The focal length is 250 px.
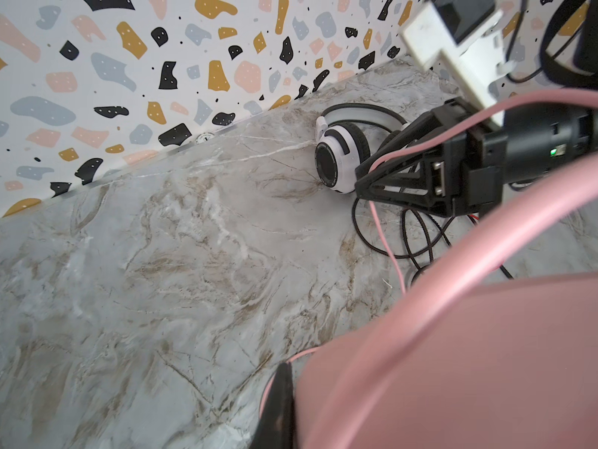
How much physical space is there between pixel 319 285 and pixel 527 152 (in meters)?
0.253

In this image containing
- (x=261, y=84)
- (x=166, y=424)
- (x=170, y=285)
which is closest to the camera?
(x=166, y=424)

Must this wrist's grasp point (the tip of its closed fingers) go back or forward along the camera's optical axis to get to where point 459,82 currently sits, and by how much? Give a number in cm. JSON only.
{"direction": "forward", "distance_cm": 8.2}

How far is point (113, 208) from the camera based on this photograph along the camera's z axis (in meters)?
0.405

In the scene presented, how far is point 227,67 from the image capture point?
470mm

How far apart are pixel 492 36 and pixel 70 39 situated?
45.7 centimetres

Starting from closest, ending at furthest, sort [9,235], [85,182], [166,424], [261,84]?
[166,424], [9,235], [85,182], [261,84]

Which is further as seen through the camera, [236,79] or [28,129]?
[236,79]

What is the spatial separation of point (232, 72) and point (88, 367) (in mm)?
474

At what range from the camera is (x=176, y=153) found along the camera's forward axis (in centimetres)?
49.5

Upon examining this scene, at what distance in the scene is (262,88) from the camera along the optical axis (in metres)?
0.540

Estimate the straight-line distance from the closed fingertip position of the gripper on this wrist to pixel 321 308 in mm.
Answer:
248

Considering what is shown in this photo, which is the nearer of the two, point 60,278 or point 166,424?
point 166,424

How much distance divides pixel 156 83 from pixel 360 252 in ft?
1.350

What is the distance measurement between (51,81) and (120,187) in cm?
14.7

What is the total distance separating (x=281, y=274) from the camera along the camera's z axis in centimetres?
35.6

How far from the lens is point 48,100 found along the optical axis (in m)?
0.359

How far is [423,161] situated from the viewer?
197 mm

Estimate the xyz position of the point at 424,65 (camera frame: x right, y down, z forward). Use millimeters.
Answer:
(83, -98, 170)

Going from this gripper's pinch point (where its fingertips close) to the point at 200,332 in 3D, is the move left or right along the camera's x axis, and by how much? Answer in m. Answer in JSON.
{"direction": "left", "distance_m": 0.124}

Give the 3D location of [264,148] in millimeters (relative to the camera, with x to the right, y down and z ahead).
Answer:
(-65, -133, 487)

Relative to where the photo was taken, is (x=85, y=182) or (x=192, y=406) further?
(x=85, y=182)

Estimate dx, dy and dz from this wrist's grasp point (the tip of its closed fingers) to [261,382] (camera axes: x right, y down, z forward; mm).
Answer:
(-44, 117, 195)

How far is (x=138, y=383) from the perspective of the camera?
0.931 feet

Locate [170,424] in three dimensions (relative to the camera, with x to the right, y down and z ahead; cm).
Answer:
(-13.8, 20.1, 26.5)

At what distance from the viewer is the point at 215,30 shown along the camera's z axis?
0.423m

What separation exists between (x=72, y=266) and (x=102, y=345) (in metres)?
0.123
